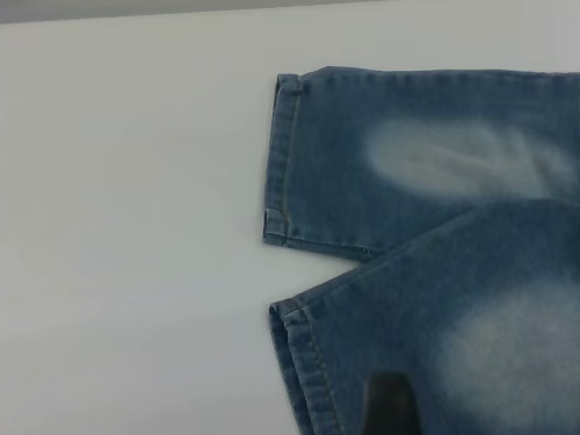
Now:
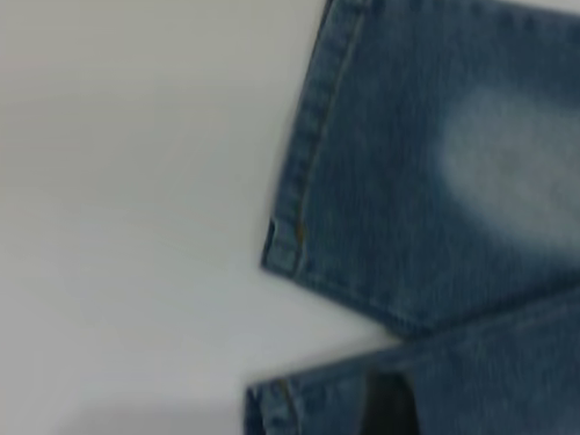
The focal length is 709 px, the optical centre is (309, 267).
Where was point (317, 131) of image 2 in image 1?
[284, 161]
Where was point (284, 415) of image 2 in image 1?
[298, 318]
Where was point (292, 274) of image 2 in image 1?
[285, 237]
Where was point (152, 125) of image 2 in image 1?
[174, 176]
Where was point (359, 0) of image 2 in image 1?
[294, 88]
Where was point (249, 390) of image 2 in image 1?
[271, 308]
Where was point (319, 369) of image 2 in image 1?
[315, 286]
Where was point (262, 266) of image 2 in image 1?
[262, 237]
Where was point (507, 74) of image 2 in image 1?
[401, 109]
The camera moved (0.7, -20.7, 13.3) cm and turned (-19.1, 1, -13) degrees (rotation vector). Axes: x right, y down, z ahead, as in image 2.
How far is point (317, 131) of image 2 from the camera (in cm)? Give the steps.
Match in image 1: (284, 161)
Lens distortion: small
Without the rotation = (284, 161) rotated by (19.1, -1, 13) degrees = (324, -107)
Disparity in y = -107 - 131 = -238 px
Pixels from centre = -107 - 267 = -374 px
Depth = (focal length × move down - pixels from centre × move ahead) / disparity = (709 × (-20.7) - (-374) × 13.3) / (-238) = (-14676.3 - (-4974.2)) / (-238) = -9702.1 / (-238) = 40.8 cm
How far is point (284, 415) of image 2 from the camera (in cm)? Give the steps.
Match in image 1: (298, 318)
Lens distortion: small
Without the rotation = (298, 318) rotated by (19.1, -1, 13) degrees = (301, 74)
Disparity in y = 74 - 415 = -341 px
Pixels from centre = 74 - 267 = -193 px
Depth = (focal length × move down - pixels from centre × move ahead) / disparity = (709 × (-20.7) - (-193) × 13.3) / (-341) = (-14676.3 - (-2566.9)) / (-341) = -12109.4 / (-341) = 35.5 cm
